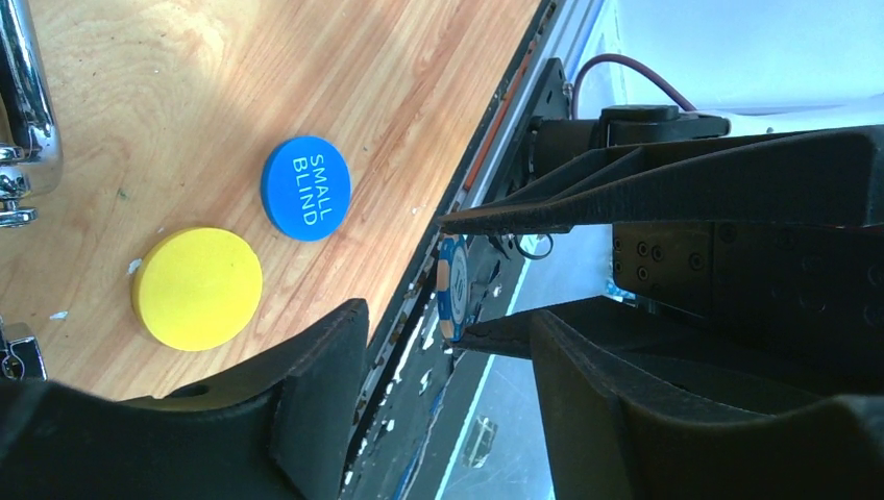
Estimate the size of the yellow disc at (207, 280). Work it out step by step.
True size ≈ 4.8 cm
Edges: (146, 327), (250, 249)
Apparent size = √((250 − 146)² + (327 − 249)²) = 130 px
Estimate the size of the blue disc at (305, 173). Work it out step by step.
True size ≈ 4.9 cm
Edges: (305, 136), (305, 241)
Apparent size = 241 − 136 = 105 px
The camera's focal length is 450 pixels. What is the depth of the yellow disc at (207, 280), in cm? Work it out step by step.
Depth = focal length × true size / apparent size = 450 × 4.8 / 130 = 16.6 cm
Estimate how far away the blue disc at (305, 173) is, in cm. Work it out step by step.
Depth = focal length × true size / apparent size = 450 × 4.9 / 105 = 21.0 cm
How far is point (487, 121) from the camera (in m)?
0.356
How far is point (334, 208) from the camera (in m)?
0.229
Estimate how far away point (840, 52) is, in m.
0.510
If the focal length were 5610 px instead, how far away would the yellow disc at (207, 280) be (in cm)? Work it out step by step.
Depth = focal length × true size / apparent size = 5610 × 4.8 / 130 = 207.1 cm
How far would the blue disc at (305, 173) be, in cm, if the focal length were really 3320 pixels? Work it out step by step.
Depth = focal length × true size / apparent size = 3320 × 4.9 / 105 = 154.9 cm
